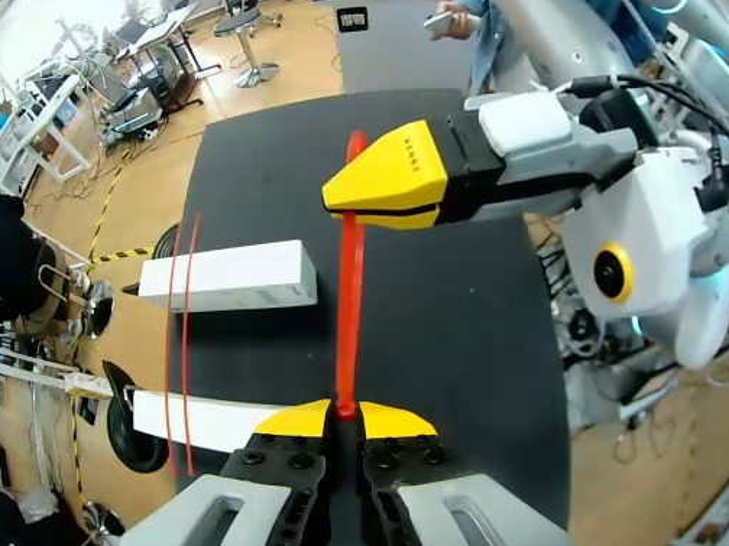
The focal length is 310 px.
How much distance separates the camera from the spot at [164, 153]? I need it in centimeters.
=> ~176.2 cm
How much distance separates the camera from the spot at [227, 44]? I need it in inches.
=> ~93.8 in
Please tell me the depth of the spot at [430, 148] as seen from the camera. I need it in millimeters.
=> ~99 mm
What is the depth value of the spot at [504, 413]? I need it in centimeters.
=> ~40.6 cm
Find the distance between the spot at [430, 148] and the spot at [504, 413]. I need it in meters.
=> ~0.449 m
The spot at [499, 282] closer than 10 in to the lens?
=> no
